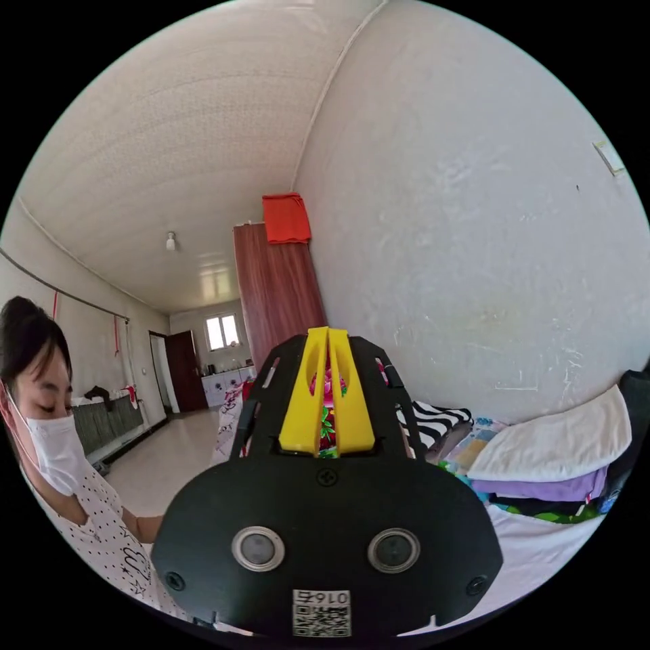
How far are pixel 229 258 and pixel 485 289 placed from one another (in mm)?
3592

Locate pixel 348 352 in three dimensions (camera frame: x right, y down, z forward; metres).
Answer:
(0.011, 0.011, 0.097)

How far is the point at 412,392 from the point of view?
39.29 inches

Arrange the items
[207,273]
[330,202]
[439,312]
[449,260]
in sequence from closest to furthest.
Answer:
[449,260], [439,312], [330,202], [207,273]

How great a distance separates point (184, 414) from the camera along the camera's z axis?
3.542 m

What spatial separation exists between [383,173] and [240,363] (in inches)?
188.77

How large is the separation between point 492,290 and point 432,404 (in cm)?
63.6

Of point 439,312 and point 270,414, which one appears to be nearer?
point 270,414

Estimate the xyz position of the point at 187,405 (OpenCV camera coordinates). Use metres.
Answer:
(-3.408, 1.811, 3.704)

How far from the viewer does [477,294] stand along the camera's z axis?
1.883 ft

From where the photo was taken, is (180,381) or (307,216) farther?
(180,381)

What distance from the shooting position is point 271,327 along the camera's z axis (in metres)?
1.625

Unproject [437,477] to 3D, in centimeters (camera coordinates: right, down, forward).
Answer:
(3.3, 4.5, 4.2)

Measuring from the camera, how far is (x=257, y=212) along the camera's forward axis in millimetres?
2298

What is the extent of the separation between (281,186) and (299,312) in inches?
67.83

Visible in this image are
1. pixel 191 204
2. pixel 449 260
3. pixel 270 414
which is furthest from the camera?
pixel 191 204

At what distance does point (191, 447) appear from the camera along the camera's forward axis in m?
2.125

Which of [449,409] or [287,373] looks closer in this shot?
[287,373]

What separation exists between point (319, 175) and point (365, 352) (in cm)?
193.5

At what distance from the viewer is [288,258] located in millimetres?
1752

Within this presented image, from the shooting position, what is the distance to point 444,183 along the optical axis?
54.1cm

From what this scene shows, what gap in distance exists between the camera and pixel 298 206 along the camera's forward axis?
1.849 meters

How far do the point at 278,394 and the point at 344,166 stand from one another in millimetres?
1562
